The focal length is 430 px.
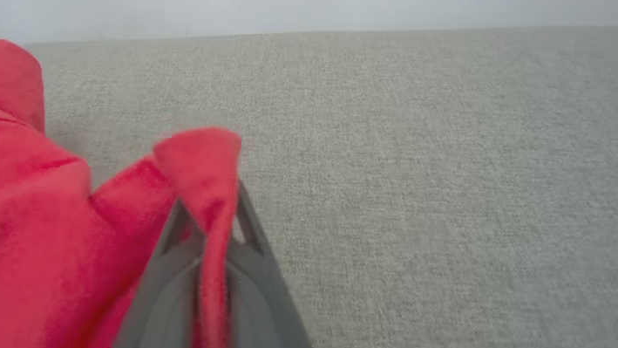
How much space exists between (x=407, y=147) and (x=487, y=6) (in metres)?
0.34

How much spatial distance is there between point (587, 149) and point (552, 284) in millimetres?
86

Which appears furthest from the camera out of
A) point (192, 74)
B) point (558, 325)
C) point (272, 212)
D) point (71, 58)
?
point (71, 58)

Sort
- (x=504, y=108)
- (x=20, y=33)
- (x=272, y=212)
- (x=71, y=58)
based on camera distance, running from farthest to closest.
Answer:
1. (x=20, y=33)
2. (x=71, y=58)
3. (x=504, y=108)
4. (x=272, y=212)

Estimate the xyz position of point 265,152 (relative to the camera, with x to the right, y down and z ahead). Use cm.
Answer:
(-2.1, -1.1, 20.6)

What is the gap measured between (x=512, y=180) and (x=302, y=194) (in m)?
0.09

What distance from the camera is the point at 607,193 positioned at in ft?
0.64

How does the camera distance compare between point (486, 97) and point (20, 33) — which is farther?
point (20, 33)

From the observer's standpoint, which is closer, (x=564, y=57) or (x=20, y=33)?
(x=564, y=57)

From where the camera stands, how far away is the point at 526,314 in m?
0.15

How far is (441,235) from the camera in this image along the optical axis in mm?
173

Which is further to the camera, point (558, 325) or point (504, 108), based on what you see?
point (504, 108)

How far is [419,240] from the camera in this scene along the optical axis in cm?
17.2

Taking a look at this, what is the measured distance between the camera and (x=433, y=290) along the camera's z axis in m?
0.16

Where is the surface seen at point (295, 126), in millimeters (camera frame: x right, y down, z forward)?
(-7, -24, 223)

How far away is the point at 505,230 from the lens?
0.581 feet

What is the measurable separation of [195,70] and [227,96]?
0.155ft

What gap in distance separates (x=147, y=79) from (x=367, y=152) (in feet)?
0.50

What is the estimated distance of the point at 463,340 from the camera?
0.14 meters

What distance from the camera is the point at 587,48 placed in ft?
1.00

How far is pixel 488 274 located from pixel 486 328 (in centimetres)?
2.2

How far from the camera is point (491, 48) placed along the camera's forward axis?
304 millimetres

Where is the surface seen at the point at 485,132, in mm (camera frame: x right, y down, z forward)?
(83, -20, 224)
